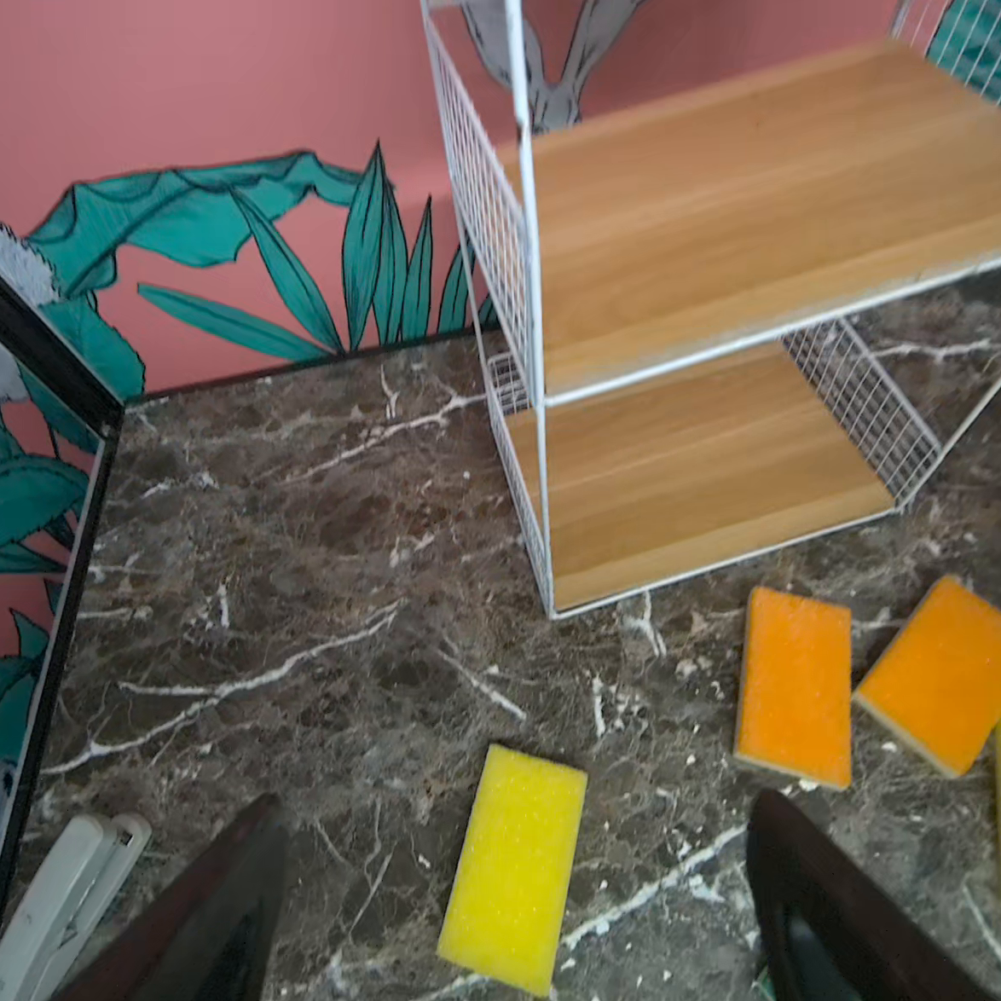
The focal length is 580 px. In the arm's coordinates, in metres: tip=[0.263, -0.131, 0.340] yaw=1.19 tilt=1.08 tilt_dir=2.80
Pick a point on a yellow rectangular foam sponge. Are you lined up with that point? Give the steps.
Yellow rectangular foam sponge: pixel (503, 922)
Going straight down, the gripper lands at: (543, 896)
Offset right in the picture ≈ -0.024 m
Offset up in the picture ≈ -0.012 m
Picture right, in the arm's axes = (cos(yaw), sin(yaw)) = (cos(1.19), sin(1.19)) = (0.372, 0.928)
Picture up, in the arm's axes = (-sin(yaw), cos(yaw)) = (-0.928, 0.372)
Move = offset right × picture right + offset up × picture up = -0.024 × (0.372, 0.928) + (-0.012) × (-0.928, 0.372) = (0.002, -0.027) m
New position = tip + move = (0.263, -0.131) + (0.002, -0.027) = (0.265, -0.158) m
Distance to move = √(0.002² + (-0.027)²) = 0.027 m
Lined up (within 0.02 m)? 0.027 ≥ 0.02, so no
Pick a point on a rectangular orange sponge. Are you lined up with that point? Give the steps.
Rectangular orange sponge: pixel (793, 737)
Going straight down, the gripper lands at: (543, 896)
Offset right in the picture ≈ 0.170 m
Offset up in the picture ≈ 0.081 m
Picture right, in the arm's axes = (cos(yaw), sin(yaw)) = (cos(1.19), sin(1.19)) = (0.372, 0.928)
Picture up, in the arm's axes = (-sin(yaw), cos(yaw)) = (-0.928, 0.372)
Move = offset right × picture right + offset up × picture up = 0.170 × (0.372, 0.928) + 0.081 × (-0.928, 0.372) = (-0.012, 0.188) m
New position = tip + move = (0.263, -0.131) + (-0.012, 0.188) = (0.251, 0.057) m
Distance to move = √((-0.012)² + 0.188²) = 0.188 m
Lined up (within 0.02 m)? 0.188 ≥ 0.02, so no
